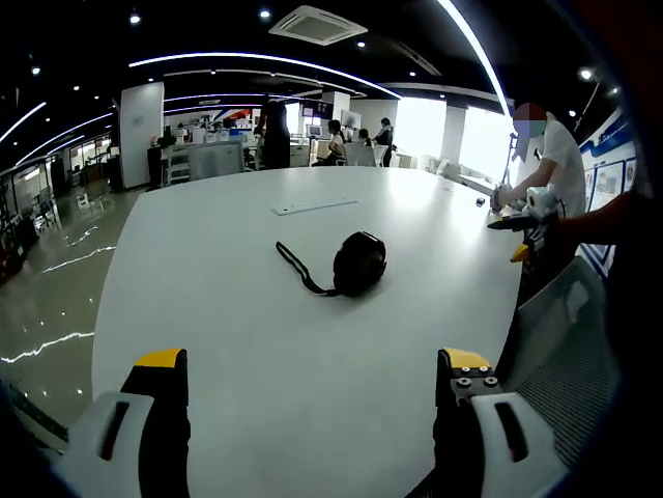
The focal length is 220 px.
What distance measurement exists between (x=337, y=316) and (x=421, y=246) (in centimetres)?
31.5

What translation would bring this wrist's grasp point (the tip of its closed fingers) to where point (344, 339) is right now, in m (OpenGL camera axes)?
(0.025, -0.049, -0.140)

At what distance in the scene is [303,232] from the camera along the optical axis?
0.491 metres

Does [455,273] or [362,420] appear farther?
[455,273]

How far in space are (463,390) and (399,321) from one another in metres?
0.237

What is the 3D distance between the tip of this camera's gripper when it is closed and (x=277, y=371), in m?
0.127

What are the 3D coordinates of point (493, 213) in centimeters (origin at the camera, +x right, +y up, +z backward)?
(100.8, 22.9, -97.4)

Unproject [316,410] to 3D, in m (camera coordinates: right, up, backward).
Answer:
(-0.005, -0.154, -0.174)

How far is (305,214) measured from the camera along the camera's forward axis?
59.4cm

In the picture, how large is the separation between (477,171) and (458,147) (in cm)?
81.2

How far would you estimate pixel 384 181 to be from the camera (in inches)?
44.82

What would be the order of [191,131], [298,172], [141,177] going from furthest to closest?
[191,131], [141,177], [298,172]

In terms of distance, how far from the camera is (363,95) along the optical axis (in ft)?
19.744

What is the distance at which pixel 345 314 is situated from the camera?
11.49 inches

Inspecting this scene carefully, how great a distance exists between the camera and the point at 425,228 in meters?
0.594

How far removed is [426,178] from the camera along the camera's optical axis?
4.972 ft

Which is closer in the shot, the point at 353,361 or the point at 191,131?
the point at 353,361

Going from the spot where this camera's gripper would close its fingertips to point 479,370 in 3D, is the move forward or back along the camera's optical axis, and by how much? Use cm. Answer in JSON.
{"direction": "back", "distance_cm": 4.5}

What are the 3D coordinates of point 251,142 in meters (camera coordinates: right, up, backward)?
(-1.202, 1.880, -3.295)

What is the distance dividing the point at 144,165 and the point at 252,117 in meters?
3.623

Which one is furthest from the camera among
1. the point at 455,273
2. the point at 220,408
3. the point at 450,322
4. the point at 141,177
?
the point at 141,177

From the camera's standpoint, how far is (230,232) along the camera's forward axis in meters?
0.467

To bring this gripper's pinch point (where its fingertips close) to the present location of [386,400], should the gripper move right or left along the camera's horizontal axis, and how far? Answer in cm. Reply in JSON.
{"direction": "right", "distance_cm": 6.5}

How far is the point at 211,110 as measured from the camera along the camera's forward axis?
17.196 feet

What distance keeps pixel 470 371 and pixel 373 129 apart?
24.646 feet

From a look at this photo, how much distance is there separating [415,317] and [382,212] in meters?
0.443
